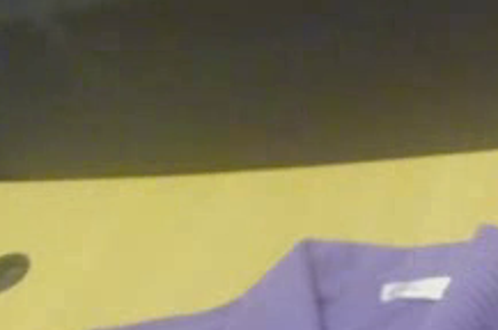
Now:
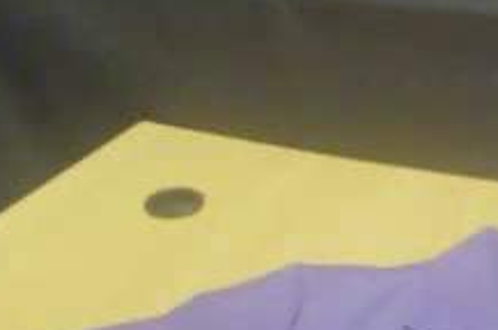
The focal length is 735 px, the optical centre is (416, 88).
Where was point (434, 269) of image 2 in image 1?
[245, 307]
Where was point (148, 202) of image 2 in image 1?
out of view
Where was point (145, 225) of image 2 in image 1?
out of view
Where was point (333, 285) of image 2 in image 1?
out of view
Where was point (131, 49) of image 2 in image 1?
out of view
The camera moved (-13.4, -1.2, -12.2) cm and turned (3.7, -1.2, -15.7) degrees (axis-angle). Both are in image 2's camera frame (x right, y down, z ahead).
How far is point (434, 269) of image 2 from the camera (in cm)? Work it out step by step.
Same point in image 1: (245, 307)
Lens distortion: too large to triangulate
Depth ~ 51.1 cm
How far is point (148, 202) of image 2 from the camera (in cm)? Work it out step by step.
Same point in image 1: out of view, so can't triangulate
Depth ~ 60.8 cm
